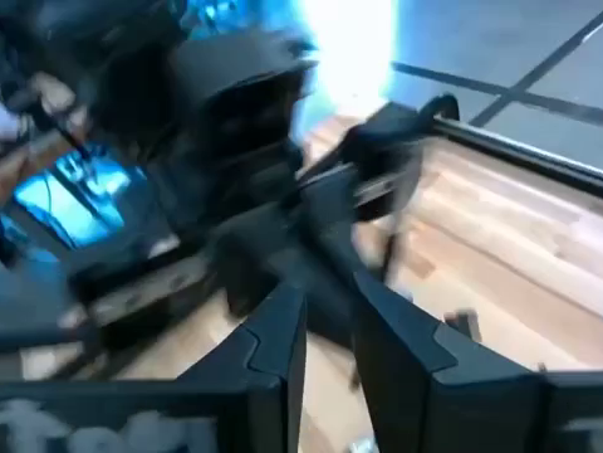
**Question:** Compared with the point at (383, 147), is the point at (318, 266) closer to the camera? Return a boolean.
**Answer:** true

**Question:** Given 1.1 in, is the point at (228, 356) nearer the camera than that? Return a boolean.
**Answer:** false

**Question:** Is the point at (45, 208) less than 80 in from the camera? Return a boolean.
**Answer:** true

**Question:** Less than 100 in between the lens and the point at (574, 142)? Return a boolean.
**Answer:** true

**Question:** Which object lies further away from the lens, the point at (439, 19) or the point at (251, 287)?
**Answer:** point at (439, 19)

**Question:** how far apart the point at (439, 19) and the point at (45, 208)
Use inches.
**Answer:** 101.4

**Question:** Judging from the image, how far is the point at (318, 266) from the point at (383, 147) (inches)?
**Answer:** 3.0

